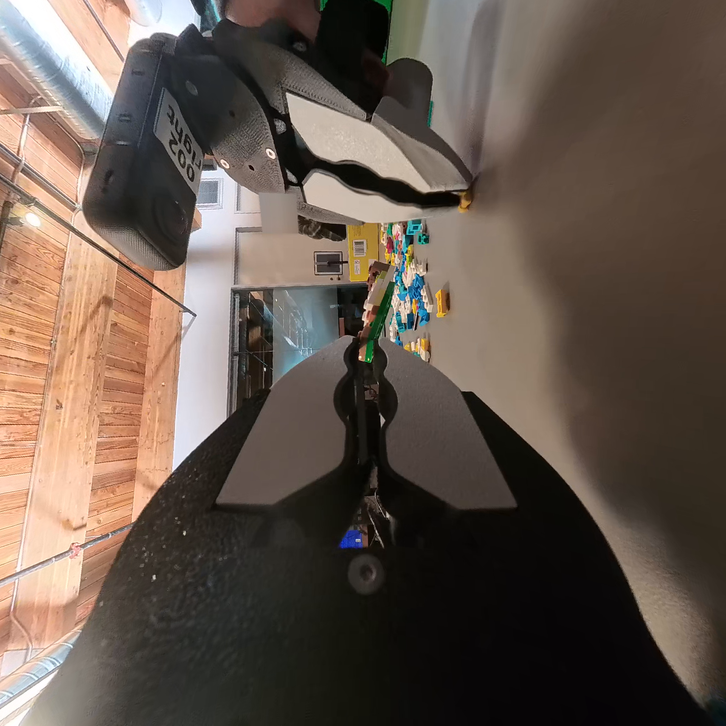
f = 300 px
Determine whether the yellow box at <363, 251> or the long lego strip at <379, 310> is closer to the camera.
Answer:
the long lego strip
Answer this for the image: the point at <25, 42> closer to the camera than the point at <229, 298>?
Answer:
yes
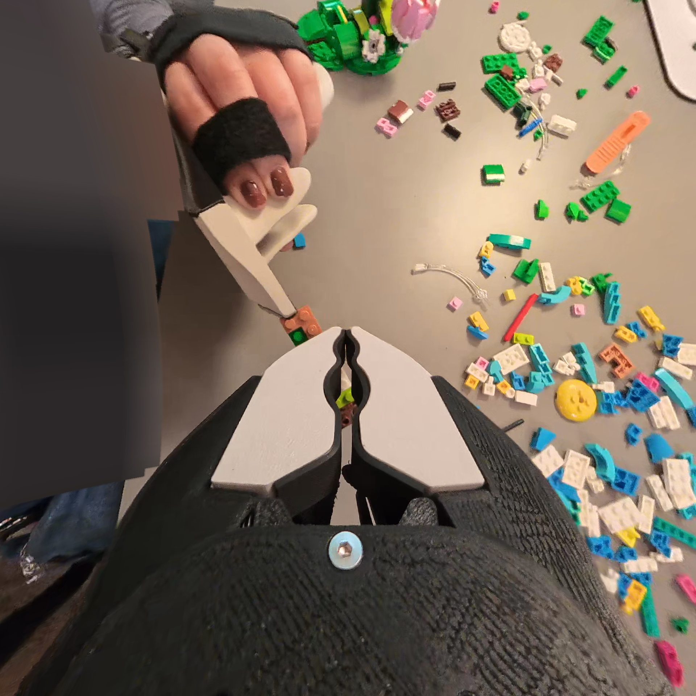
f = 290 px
Determine whether the grey table at <376, 226> or the point at <303, 82> is closer to the camera.
Answer:
the point at <303, 82>
Answer this for the image: the orange brick separator at <617, 141> closer to the camera than the point at <297, 121>?
Answer:
no
